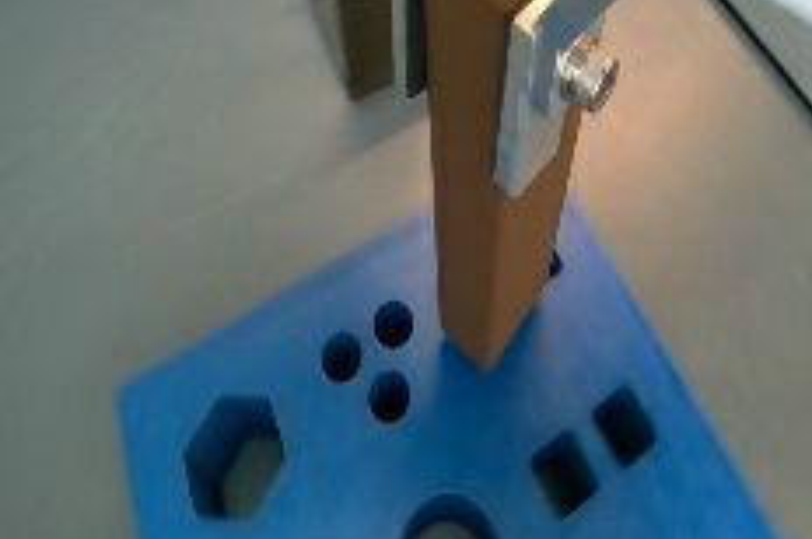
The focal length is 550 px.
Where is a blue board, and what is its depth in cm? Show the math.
Position in the image: (603, 505)
Opposite edges: (124, 435), (712, 435)
Span in pixels = 712 - 124 = 588 px
Physical span: about 25.9 cm
Depth = focal length * physical span / span in pixels = 550 * 25.9 / 588 = 24.2 cm
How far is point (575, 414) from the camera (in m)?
0.245
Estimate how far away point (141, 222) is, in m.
0.341
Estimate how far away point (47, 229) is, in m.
0.337
